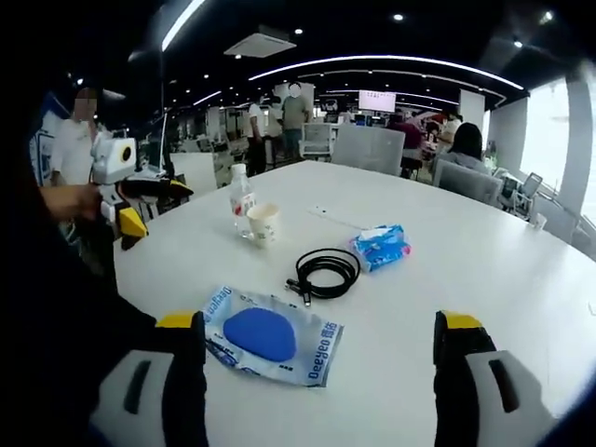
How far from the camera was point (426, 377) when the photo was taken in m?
0.183

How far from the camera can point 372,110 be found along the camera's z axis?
10.514 feet

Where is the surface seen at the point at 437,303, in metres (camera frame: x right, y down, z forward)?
(0.229, 0.143, 0.300)

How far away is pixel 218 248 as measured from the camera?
442 millimetres

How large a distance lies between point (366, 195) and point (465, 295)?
530mm

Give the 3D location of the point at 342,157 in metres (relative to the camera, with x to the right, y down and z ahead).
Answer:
(0.184, -0.475, 1.285)

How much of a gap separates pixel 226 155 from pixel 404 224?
4.799 m

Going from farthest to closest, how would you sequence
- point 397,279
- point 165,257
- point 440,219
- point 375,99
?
1. point 375,99
2. point 440,219
3. point 165,257
4. point 397,279

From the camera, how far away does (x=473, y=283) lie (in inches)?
12.90

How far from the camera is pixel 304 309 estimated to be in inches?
12.01

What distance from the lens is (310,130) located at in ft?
10.187

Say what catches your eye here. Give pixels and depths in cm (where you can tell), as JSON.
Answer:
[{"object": "paper cup", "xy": [263, 223], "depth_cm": 40.7}, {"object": "clear water bottle", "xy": [241, 196]}, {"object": "small blue tissue packet", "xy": [378, 245], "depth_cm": 40.0}, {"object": "blue lid", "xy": [272, 333], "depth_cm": 25.0}, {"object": "coiled black cable", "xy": [326, 272]}]

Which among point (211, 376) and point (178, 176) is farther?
point (178, 176)

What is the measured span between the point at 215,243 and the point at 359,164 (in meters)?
1.057

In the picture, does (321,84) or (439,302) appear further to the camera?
(321,84)

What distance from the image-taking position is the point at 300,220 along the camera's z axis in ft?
1.859

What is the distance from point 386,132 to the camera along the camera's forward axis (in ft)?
3.664

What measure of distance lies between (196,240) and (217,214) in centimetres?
15.3
